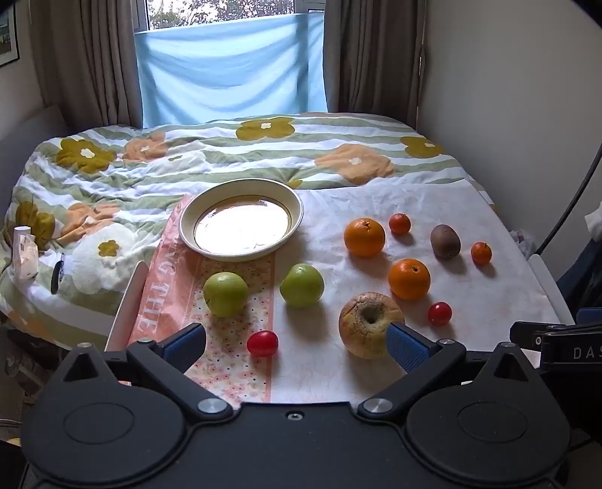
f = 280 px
If my eyes are on the red cherry tomato @ (262, 343) and I'm where the camera is, should I glance right or left to spot the wrinkled apple? Answer in JSON.
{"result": "right"}
If the image were flipped only top to bottom, which side of the wrinkled apple would the red cherry tomato @ (262, 343) be on, left or right? Answer in JSON.
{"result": "left"}
